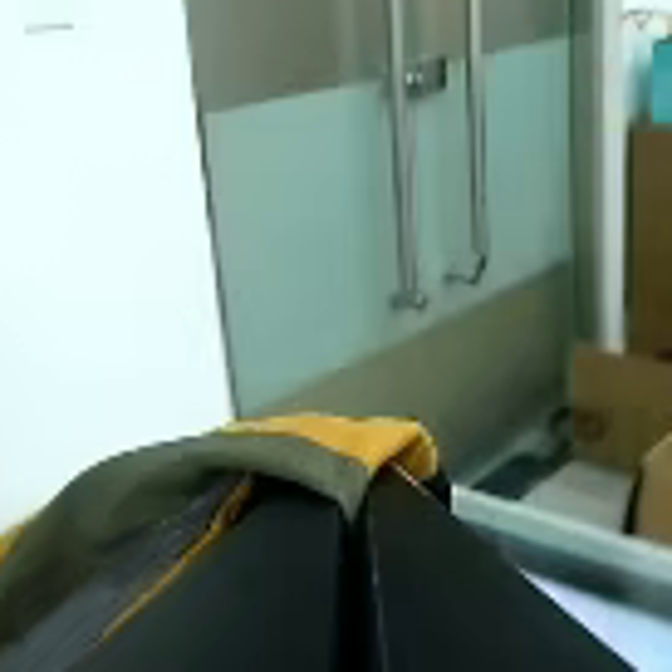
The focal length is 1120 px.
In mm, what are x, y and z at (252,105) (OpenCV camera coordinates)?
(-150, -417, 2039)

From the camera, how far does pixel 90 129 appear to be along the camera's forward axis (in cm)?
175.6

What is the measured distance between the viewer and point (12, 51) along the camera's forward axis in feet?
5.339

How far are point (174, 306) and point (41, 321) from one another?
0.885 feet

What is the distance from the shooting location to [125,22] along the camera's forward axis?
1.762 m

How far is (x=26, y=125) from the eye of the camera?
167.0 centimetres

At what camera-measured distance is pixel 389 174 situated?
236.9 cm

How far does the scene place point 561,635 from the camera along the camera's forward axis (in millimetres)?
155

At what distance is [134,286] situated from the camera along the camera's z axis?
1.887 meters

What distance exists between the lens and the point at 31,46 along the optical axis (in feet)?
5.413

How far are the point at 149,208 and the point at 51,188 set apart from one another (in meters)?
0.196

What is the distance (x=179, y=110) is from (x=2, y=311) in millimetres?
453

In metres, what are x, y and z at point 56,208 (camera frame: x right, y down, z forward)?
(-0.430, -0.196, 1.737)

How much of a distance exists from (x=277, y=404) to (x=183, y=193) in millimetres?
527

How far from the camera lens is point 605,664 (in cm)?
14.8

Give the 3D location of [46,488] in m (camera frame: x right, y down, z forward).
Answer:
(-0.469, 0.247, 1.825)
